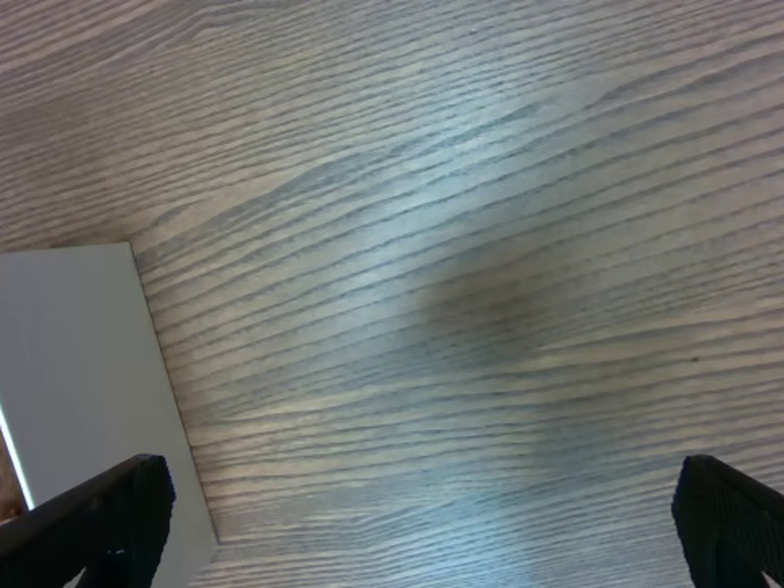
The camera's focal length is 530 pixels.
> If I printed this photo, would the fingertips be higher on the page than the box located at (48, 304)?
No.
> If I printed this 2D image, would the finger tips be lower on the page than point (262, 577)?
No.
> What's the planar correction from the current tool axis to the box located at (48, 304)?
The gripper should go 6.2in to the left and 1.1in down.
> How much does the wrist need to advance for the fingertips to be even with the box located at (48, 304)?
5.1in.
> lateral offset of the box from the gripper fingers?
For the box: 6.2in to the left.
